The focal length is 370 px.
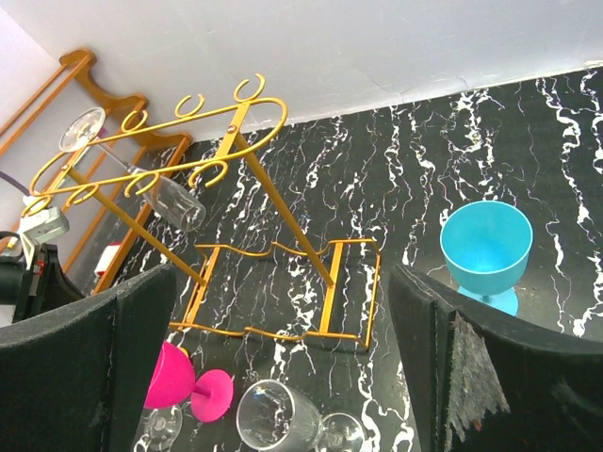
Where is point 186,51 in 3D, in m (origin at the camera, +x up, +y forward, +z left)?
(0.382, 0.787, 0.248)

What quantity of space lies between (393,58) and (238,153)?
0.537 m

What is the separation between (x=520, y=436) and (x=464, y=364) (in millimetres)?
18

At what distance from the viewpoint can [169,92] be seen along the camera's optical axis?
888mm

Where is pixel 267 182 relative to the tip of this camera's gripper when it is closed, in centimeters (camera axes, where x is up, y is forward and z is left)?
(6.4, 21.8, 2.7)

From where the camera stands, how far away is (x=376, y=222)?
24.30 inches

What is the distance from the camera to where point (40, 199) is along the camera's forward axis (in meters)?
0.394

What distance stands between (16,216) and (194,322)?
1.602ft

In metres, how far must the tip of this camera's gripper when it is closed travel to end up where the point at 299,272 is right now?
0.474

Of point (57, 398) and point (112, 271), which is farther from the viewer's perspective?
point (112, 271)

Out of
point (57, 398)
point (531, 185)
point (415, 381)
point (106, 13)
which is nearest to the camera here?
point (57, 398)

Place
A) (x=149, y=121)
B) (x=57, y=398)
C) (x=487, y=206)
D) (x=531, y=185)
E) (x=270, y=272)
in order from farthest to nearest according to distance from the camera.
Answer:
(x=149, y=121) > (x=270, y=272) > (x=531, y=185) > (x=487, y=206) > (x=57, y=398)

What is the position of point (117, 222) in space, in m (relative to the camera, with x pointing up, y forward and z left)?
(0.017, 0.907, 0.455)

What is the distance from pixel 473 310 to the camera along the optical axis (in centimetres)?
9.4

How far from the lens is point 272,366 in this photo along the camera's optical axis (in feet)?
1.791

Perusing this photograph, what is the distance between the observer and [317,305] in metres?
0.573

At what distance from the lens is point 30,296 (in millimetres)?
453

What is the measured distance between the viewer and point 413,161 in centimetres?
65.8

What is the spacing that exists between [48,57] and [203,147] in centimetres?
39.9

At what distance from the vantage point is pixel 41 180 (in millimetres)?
826

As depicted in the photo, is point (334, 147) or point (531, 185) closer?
point (531, 185)

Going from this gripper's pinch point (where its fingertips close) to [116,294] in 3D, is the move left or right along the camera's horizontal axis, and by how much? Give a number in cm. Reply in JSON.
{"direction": "left", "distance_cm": 4.4}

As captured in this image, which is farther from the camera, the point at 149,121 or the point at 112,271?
the point at 149,121

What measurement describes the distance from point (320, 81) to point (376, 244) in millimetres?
397

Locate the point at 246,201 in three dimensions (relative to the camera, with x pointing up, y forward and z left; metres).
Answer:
(0.059, 0.771, 0.116)

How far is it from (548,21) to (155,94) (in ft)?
2.688

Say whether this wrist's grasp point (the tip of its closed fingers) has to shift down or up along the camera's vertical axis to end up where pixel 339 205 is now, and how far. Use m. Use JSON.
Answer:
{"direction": "up", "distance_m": 0.059}
